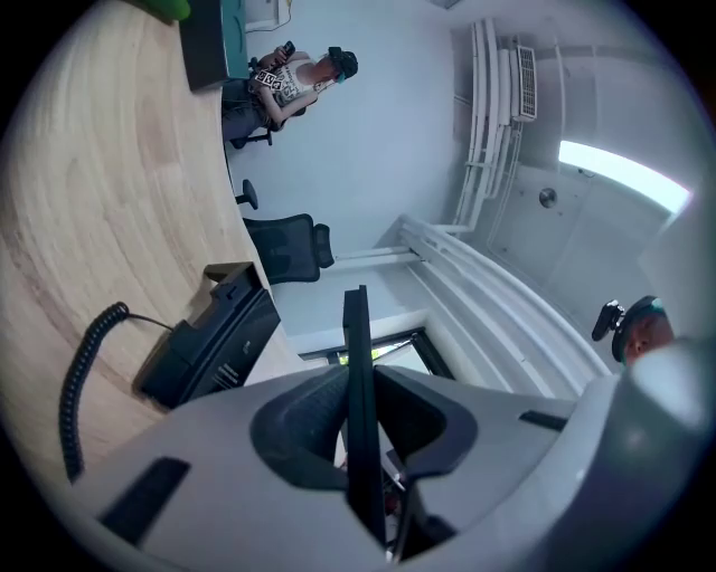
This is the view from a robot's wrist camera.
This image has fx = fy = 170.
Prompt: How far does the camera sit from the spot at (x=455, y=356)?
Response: About 1.11 meters.

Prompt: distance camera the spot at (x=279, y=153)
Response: About 1.25 meters.

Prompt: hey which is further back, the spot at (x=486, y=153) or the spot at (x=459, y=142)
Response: The spot at (x=459, y=142).

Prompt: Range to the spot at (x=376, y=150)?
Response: About 1.45 meters.

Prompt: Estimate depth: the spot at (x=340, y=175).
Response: About 1.52 meters.

